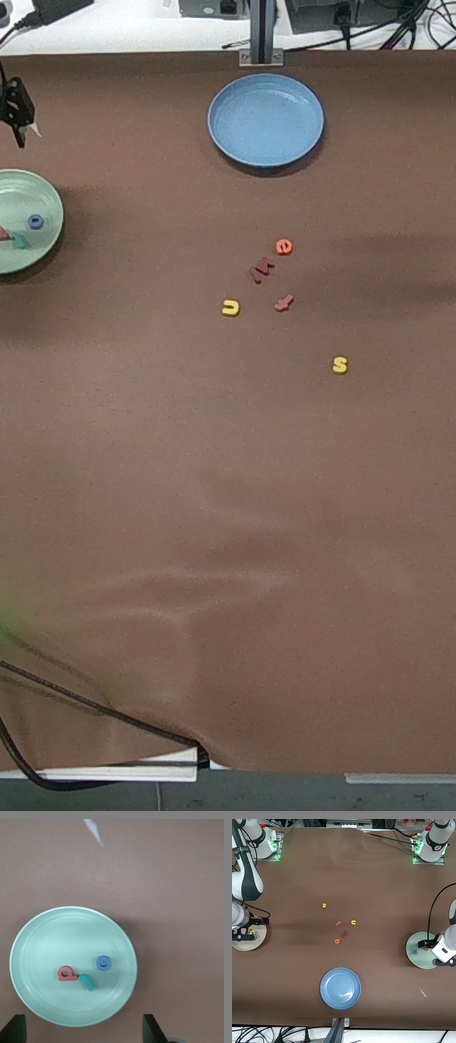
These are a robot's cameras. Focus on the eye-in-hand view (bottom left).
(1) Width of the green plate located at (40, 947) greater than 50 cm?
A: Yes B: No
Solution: B
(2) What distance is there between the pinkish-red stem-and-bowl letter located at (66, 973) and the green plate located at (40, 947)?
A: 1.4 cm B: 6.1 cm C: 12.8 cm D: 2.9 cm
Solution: B
